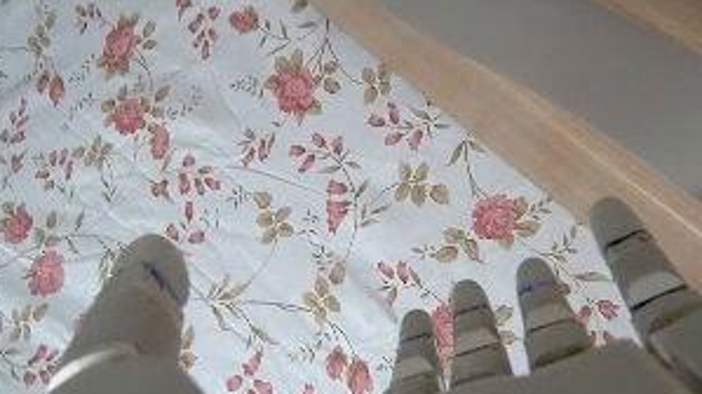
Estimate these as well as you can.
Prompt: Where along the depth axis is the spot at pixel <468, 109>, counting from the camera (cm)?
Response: 52.5

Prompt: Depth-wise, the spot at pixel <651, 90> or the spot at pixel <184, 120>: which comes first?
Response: spot at pixel <651, 90>

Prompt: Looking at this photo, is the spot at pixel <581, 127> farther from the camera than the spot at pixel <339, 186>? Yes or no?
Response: No.

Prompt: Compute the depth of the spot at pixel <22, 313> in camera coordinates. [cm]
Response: 71.0

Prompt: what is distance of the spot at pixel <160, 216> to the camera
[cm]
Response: 68.4

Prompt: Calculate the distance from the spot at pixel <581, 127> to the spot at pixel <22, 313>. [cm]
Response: 72.8

